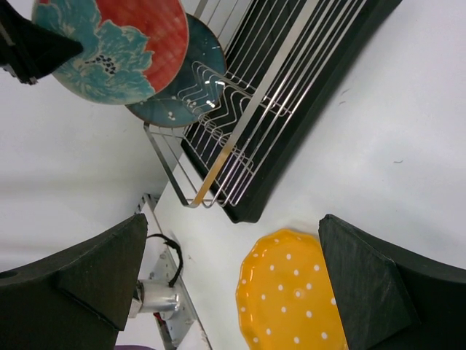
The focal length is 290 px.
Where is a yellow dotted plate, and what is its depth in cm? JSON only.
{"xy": [285, 300], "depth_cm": 40.5}
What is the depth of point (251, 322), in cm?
43.7
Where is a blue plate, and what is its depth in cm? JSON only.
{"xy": [193, 94], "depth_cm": 56.6}
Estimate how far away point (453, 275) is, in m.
0.07
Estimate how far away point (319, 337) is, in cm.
35.6
